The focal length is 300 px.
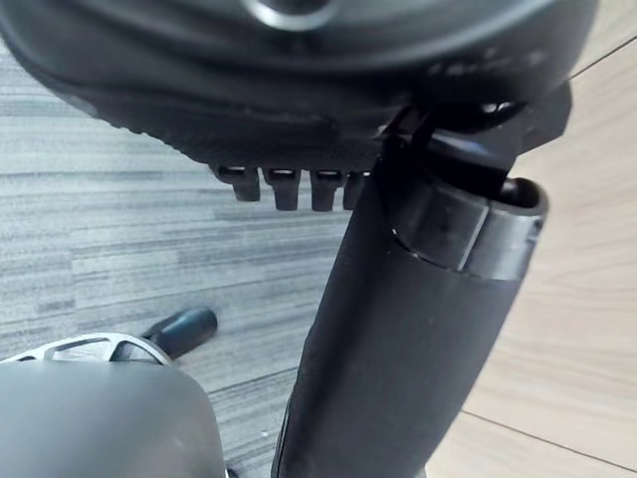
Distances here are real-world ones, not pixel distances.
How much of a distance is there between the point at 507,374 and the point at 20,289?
30.91 inches

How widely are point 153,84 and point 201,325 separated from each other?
1.836ft

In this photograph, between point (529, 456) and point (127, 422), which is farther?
point (529, 456)

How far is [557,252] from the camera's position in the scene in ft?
1.281

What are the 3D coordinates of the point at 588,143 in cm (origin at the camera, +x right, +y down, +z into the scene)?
(30.6, -13.1, 35.0)

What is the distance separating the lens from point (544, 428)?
1.347 ft

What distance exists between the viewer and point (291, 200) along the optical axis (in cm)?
14.1

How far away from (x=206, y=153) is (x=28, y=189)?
643 mm

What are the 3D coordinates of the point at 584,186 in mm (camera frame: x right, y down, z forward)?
(306, -82, 357)

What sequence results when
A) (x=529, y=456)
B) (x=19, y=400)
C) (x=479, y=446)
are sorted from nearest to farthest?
(x=19, y=400), (x=529, y=456), (x=479, y=446)

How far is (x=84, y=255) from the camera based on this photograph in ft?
1.678

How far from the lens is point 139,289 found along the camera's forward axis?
534 mm

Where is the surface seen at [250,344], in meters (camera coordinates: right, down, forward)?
(-0.160, 0.178, 0.590)

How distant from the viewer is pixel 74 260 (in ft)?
1.658

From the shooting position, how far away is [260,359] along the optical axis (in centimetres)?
59.1

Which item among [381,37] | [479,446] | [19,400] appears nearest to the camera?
[381,37]

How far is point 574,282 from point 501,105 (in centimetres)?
43.4

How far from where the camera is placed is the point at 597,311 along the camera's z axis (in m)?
0.353

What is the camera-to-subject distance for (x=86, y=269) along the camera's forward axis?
0.509 meters

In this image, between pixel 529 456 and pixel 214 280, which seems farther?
pixel 214 280

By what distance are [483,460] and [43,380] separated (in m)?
0.615

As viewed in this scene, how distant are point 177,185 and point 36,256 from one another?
251mm

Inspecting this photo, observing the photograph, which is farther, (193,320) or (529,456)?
(193,320)
